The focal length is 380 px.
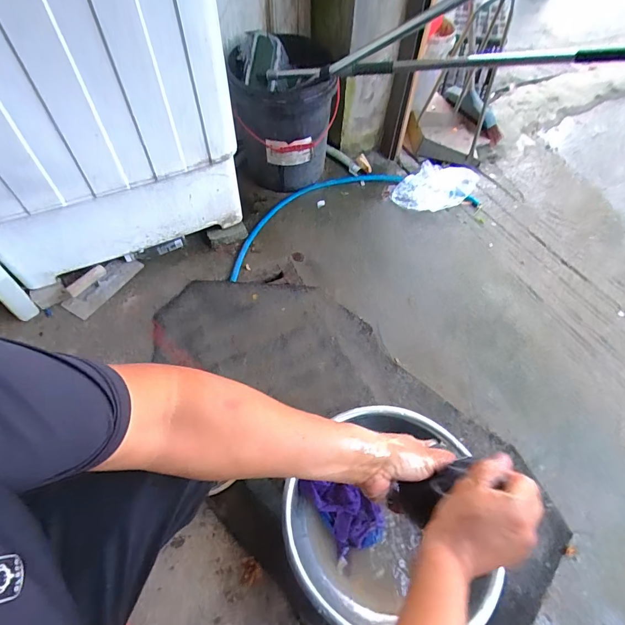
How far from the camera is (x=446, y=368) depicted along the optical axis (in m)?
1.022

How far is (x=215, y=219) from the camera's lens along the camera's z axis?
1.168 m

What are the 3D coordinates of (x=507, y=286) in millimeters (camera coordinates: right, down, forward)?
(607, -82, 1186)

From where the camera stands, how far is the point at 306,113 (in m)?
1.064

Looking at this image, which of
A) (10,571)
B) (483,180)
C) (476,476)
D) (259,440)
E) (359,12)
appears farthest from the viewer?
(483,180)

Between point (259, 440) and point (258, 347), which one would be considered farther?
point (258, 347)

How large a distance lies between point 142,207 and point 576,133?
73.23 inches

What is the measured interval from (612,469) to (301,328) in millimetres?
827

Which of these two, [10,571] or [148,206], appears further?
[148,206]

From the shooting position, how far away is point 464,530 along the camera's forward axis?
38.2 centimetres

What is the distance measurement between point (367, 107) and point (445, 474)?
4.055ft

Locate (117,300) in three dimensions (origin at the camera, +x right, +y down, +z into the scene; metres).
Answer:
(-0.571, -0.036, 1.112)

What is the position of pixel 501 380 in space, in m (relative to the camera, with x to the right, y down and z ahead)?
(0.498, 0.180, 1.005)

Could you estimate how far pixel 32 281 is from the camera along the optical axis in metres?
1.036

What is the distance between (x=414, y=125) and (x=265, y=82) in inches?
24.65

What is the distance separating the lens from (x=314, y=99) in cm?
102.1

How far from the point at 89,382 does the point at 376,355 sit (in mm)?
843

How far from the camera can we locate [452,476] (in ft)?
1.417

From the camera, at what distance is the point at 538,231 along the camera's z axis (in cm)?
139.3

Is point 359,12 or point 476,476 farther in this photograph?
point 359,12

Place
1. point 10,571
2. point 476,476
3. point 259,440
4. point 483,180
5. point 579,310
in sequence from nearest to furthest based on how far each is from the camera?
1. point 10,571
2. point 259,440
3. point 476,476
4. point 579,310
5. point 483,180

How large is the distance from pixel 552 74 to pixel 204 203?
6.239 feet

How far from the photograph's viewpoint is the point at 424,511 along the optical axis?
0.436m
